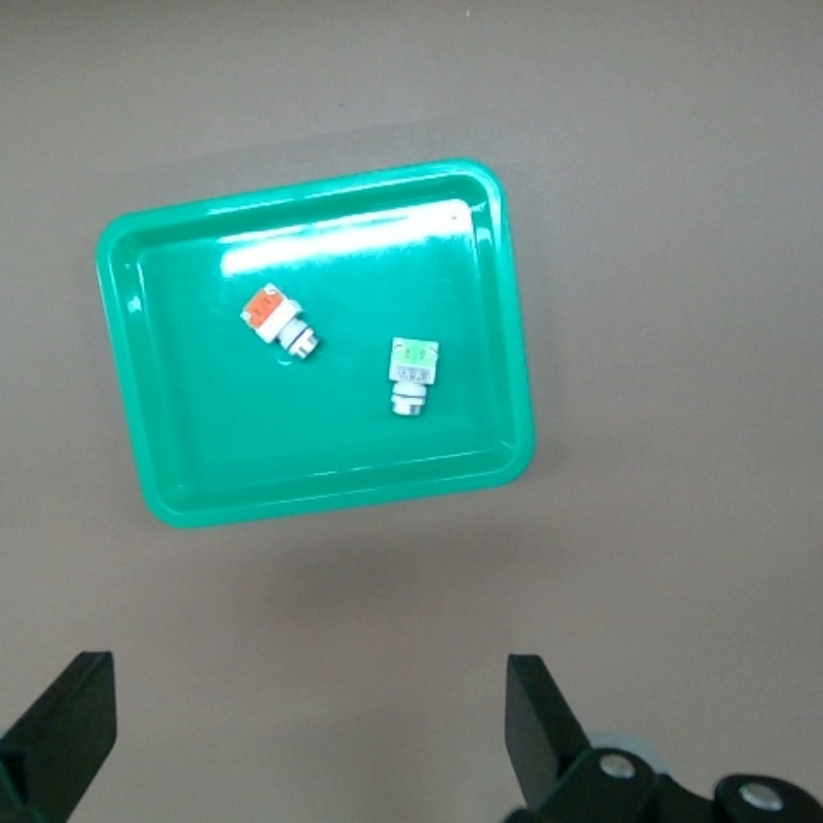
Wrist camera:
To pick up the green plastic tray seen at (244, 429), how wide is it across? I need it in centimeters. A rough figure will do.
33 cm
